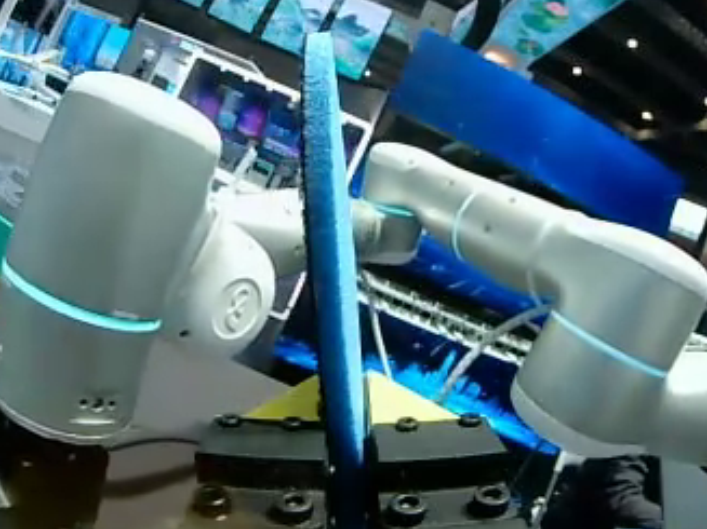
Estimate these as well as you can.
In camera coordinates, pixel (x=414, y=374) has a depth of eight feet.
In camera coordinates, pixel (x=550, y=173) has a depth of seven feet.
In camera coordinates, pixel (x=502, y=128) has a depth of seven feet.
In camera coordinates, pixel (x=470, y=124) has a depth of seven feet.
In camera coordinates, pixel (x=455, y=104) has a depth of seven feet.
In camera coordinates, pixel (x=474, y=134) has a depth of seven feet.
